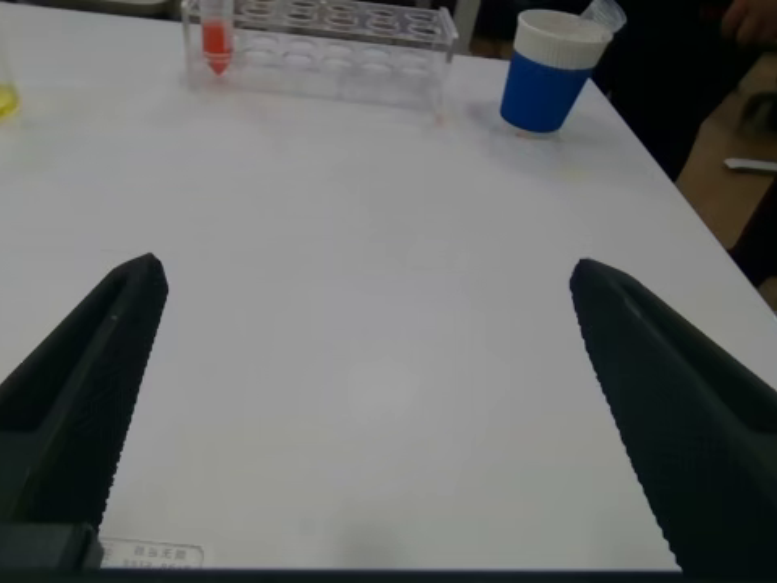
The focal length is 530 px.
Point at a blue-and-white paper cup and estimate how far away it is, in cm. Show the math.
Position in the image: (562, 41)
Edges: (511, 64), (587, 80)
Span in the image = √((587 − 511)² + (80 − 64)²) = 78 px
Physical span ≈ 6.4 cm
Depth = focal length × physical span ÷ span in the image = 530 × 6.4 ÷ 78 = 43.5 cm
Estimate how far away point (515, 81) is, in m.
0.467
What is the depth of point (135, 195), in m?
0.369
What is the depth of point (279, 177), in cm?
40.1
